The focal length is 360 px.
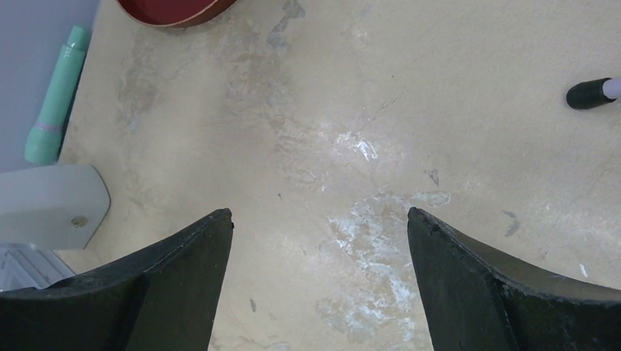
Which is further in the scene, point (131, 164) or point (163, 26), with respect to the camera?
point (131, 164)

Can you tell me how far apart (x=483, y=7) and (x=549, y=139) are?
12.1 centimetres

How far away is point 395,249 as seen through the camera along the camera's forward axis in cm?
31.9

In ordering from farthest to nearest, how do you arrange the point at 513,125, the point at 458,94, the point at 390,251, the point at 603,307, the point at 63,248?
the point at 63,248, the point at 390,251, the point at 458,94, the point at 513,125, the point at 603,307

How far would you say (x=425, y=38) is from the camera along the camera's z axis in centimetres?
31.1

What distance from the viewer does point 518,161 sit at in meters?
0.27

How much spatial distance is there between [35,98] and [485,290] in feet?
2.34

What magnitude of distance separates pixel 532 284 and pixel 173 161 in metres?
0.45

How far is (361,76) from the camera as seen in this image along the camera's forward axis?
13.37 inches

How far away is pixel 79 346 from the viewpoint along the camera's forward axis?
5.6 cm

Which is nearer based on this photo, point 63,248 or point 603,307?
point 603,307

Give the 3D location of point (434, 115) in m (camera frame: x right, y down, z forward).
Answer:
(0.107, -0.052, 0.306)

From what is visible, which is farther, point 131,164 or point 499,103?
point 131,164

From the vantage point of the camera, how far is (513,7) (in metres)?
0.28

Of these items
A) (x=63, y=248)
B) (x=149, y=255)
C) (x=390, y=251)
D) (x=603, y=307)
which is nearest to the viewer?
(x=603, y=307)

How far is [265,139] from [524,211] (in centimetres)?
25.5

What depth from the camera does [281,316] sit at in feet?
1.23

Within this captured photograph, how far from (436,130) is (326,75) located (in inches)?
4.85

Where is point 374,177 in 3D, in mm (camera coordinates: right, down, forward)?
(59, 2, 331)

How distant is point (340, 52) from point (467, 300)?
0.30 m

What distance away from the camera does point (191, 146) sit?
444mm

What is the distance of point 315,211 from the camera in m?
0.36

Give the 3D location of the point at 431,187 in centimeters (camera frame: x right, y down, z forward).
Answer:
(10.5, 1.0, 30.5)
